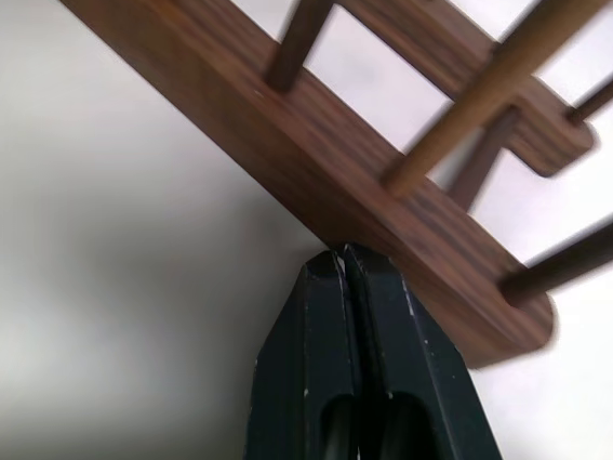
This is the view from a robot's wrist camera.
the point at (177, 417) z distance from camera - 7.9 cm
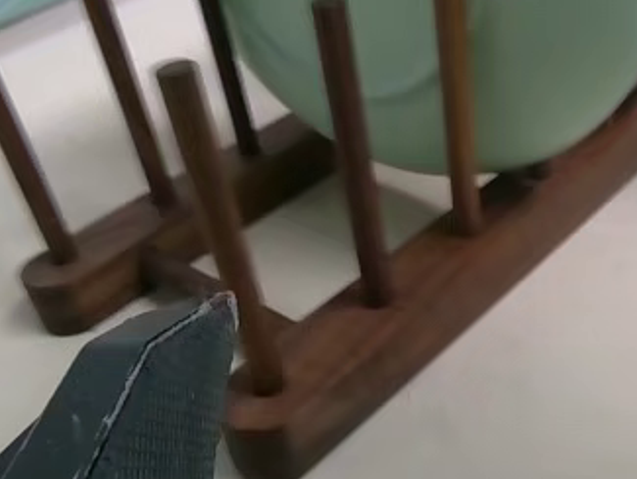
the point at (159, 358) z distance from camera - 8.2 cm
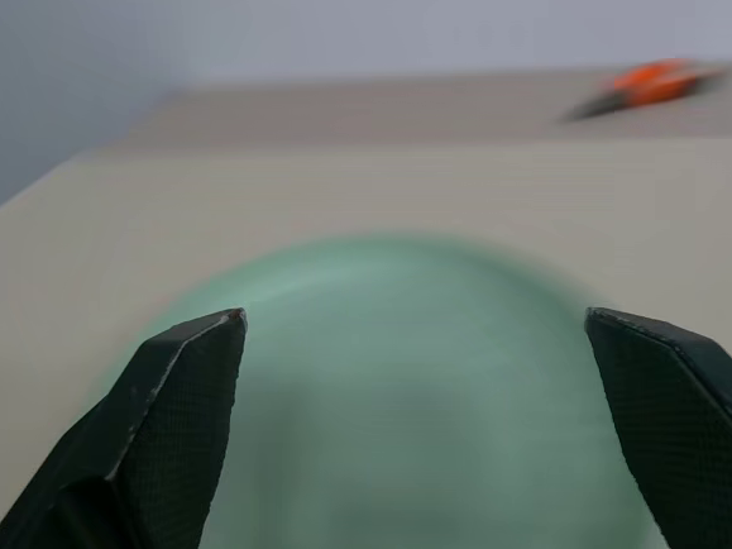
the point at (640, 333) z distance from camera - 8.0 cm
